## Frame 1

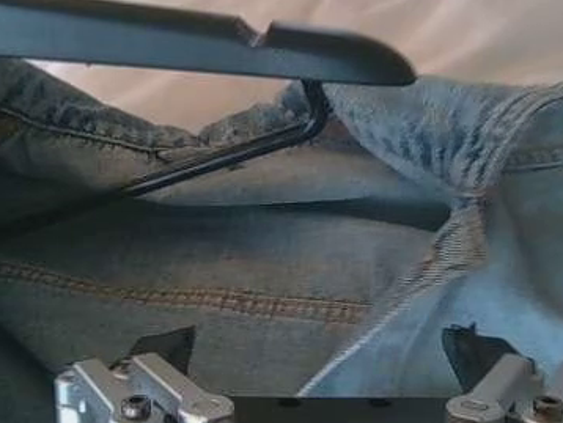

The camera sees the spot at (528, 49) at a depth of 434 millimetres.
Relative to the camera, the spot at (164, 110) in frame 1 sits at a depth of 456 millimetres.
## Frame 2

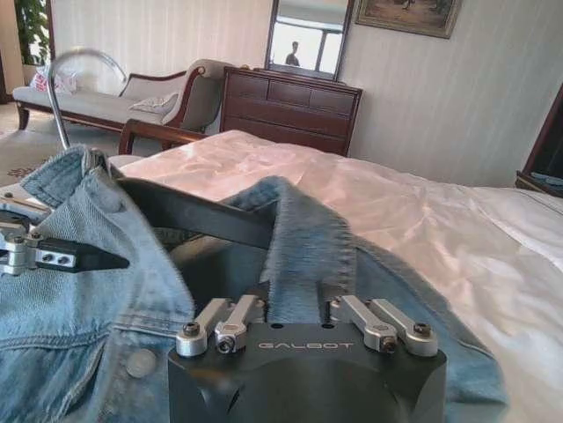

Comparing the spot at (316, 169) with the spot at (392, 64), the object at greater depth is the spot at (392, 64).
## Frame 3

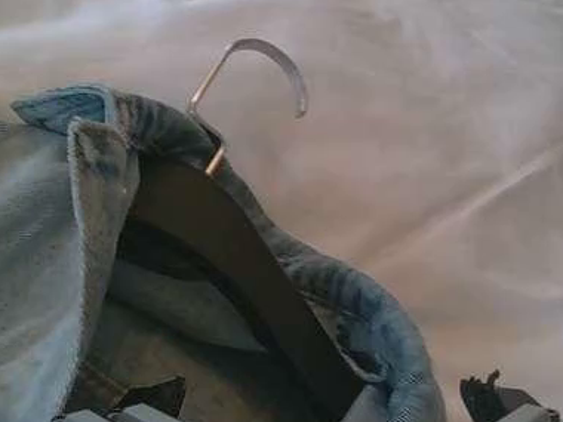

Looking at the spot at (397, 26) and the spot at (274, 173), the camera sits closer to the spot at (274, 173).
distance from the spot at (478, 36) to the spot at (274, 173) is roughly 331 millimetres
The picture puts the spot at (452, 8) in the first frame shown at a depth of 481 millimetres.
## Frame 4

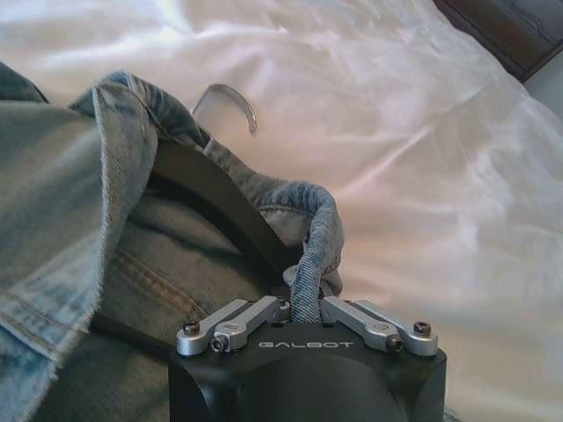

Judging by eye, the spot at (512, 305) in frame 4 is 322 millimetres from the camera.
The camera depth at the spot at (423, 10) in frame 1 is 491 millimetres.
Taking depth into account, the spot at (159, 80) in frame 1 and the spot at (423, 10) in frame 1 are 218 millimetres apart.
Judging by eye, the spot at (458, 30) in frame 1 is 460 millimetres from the camera.
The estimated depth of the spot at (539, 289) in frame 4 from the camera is 359 millimetres.
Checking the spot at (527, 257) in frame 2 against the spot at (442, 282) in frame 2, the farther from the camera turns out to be the spot at (527, 257) in frame 2.
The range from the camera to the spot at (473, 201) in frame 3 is 403 millimetres.
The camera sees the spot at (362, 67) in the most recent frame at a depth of 491 millimetres.
